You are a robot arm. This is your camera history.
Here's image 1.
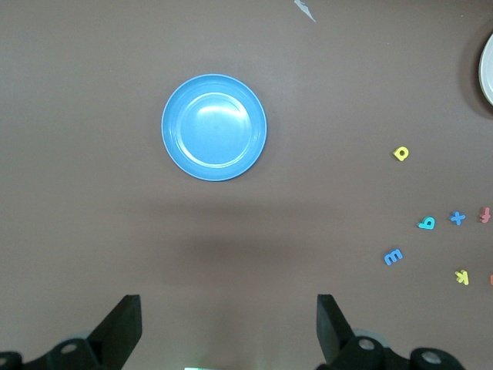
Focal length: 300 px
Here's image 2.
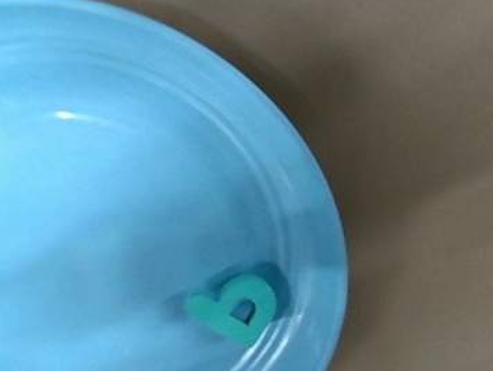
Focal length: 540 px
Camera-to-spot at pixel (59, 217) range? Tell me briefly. 7.4 in.
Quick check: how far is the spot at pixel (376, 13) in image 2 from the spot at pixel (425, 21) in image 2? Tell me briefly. roughly 0.6 in
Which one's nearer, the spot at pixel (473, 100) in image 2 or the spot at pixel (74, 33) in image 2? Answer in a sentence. The spot at pixel (74, 33) in image 2 is the nearer one.
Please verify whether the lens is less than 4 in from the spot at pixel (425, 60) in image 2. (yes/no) no
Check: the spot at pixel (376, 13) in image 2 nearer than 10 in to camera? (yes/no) yes
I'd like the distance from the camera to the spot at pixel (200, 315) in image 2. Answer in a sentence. The depth is 7.9 in.
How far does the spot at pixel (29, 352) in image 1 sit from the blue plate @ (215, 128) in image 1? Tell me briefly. Roughly 25.1 in in a straight line.
